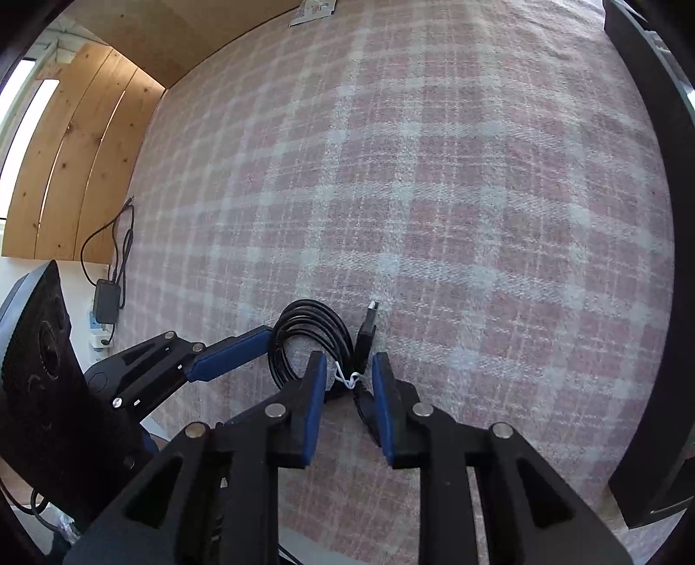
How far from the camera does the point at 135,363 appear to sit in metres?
0.115

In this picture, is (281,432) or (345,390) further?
(345,390)

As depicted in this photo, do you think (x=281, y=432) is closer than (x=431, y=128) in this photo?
Yes

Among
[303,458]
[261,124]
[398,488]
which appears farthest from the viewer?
[261,124]

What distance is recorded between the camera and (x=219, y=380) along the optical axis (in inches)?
7.18

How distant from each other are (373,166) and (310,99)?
84mm

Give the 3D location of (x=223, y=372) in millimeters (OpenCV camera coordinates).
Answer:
(-71, 48, 134)

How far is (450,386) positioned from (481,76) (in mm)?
174

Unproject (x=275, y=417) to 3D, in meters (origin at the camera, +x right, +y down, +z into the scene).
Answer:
(-0.022, 0.039, 0.071)

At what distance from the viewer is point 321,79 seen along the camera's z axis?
0.507 feet

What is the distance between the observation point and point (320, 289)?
14.5 centimetres

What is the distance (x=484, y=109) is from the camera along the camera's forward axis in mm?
107

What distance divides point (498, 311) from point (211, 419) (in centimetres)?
23.0

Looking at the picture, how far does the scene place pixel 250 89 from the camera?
19.1 centimetres

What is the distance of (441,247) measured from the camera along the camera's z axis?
0.118 m

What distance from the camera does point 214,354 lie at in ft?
0.424

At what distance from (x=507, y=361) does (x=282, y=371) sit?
0.121 metres
